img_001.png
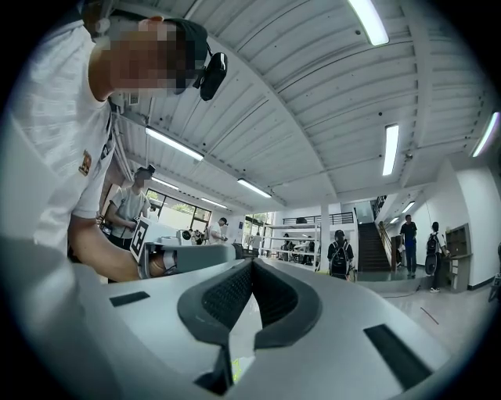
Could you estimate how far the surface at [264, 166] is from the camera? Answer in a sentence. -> Relative to the camera, the surface at [264, 166] sits at a depth of 2.9 meters.
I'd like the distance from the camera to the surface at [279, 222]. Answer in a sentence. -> The surface at [279, 222] appears at a camera distance of 6.6 meters.
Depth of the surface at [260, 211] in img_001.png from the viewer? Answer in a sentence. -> The camera's distance to the surface at [260, 211] in img_001.png comes out to 5.4 meters.
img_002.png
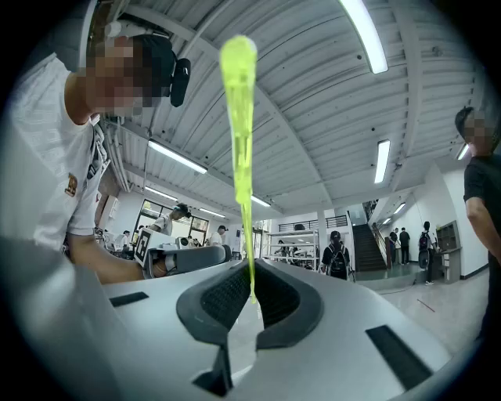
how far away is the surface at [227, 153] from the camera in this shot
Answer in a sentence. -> The surface at [227, 153] is at a depth of 2.4 meters.
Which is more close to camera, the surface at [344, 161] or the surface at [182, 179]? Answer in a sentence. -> Looking at the surface at [344, 161] and the surface at [182, 179], the camera sits closer to the surface at [344, 161].
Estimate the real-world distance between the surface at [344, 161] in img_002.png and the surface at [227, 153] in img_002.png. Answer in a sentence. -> The segment joining the surface at [344, 161] in img_002.png and the surface at [227, 153] in img_002.png has a length of 2.5 meters.
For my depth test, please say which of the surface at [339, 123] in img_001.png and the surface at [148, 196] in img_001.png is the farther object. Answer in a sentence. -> Measured from the camera, the farther of the surface at [339, 123] in img_001.png and the surface at [148, 196] in img_001.png is the surface at [148, 196] in img_001.png.
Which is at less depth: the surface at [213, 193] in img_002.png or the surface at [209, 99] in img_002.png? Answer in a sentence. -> Between the surface at [213, 193] in img_002.png and the surface at [209, 99] in img_002.png, the lens is nearest to the surface at [209, 99] in img_002.png.
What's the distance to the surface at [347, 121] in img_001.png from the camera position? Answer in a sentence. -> From where the picture was taken, the surface at [347, 121] in img_001.png is about 1.4 meters away.
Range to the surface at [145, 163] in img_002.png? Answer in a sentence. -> In camera coordinates, the surface at [145, 163] in img_002.png has a depth of 2.8 meters.
